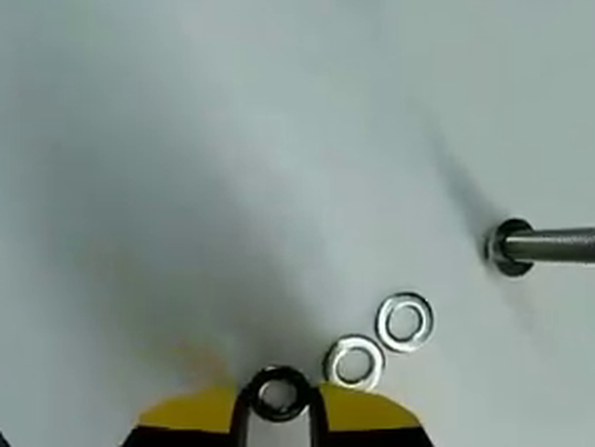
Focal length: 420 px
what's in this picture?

a yellow and black gripper holds a dark ring over a pale surface, with two shiny silver rings nearby and a metal rod with a dark ring-shaped end on the right.

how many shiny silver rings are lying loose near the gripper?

two

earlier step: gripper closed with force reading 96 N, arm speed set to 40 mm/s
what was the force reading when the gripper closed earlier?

the force reading was 96 N.

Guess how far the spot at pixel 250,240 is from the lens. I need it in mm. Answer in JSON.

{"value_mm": 126}

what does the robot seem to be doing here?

picking up a small ring

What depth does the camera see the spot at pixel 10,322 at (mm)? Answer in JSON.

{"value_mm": 118}

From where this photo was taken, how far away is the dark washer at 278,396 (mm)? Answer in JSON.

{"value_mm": 124}

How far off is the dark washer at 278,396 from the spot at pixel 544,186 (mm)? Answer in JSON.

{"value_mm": 116}

